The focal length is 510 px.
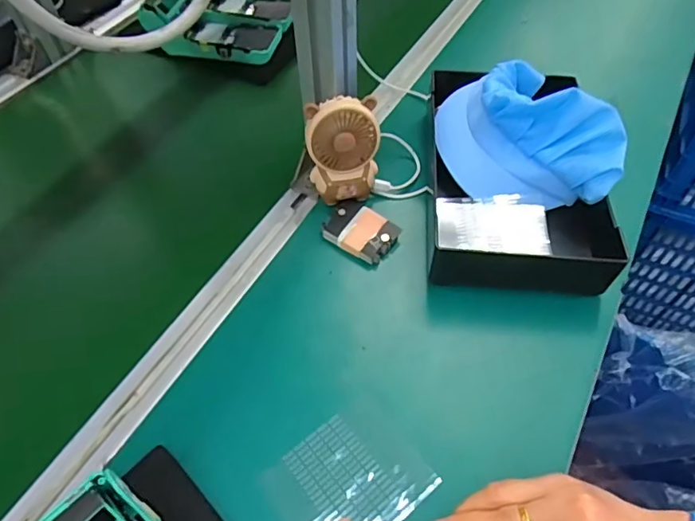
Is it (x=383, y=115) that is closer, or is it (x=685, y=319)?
(x=383, y=115)

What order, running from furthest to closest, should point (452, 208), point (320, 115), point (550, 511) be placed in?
point (452, 208) > point (320, 115) > point (550, 511)

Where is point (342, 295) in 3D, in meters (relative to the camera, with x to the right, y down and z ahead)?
(-0.005, 0.033, 0.489)

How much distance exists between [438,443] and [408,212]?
0.236 m

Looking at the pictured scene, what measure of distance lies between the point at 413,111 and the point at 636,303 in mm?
959

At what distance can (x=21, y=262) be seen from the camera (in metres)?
0.614

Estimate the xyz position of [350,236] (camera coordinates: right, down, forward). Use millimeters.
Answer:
(3, -24, 511)

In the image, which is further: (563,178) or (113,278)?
(113,278)

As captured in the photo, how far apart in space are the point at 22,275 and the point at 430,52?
0.600 meters

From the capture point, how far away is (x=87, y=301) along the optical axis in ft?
2.227

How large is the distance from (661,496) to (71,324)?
31.10 inches

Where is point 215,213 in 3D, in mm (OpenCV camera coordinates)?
(-199, -70, 774)

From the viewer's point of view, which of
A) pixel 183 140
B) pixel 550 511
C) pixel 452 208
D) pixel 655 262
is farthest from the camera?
pixel 655 262

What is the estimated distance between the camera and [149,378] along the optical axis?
0.445m

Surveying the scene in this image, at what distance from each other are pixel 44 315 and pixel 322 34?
48.3cm

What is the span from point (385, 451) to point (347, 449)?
0.030 m

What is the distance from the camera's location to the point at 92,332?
0.681 m

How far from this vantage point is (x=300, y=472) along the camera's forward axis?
0.397m

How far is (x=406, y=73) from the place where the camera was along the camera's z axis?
26.92 inches

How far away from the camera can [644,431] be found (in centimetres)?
69.8

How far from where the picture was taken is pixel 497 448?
416 mm

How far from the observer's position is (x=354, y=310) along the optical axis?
480 mm

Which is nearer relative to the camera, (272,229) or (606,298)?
(606,298)
